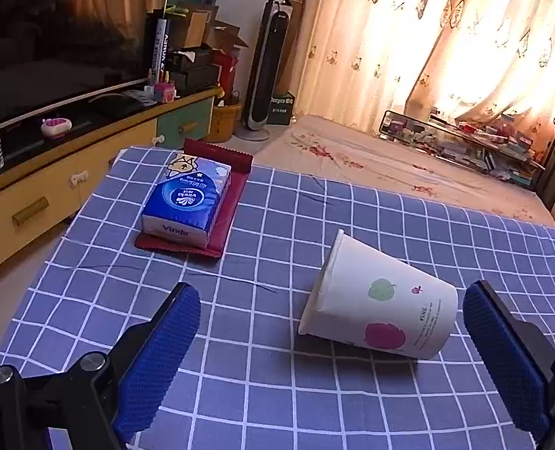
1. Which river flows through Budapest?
The Danube
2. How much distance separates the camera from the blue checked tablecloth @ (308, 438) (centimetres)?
16.4 centimetres
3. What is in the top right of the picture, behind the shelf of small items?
It is a light-coloured patterned curtain with bright light coming through it.
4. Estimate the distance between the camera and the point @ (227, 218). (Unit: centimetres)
29.2 centimetres
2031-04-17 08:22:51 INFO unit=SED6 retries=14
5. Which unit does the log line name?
SED6
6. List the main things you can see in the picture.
Paper cup, tissue pack, red packet, tablecloth, drawers, curtains, gripper fingers
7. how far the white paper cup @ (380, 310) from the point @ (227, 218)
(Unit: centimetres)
15.3 centimetres
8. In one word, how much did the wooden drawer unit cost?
Unknown
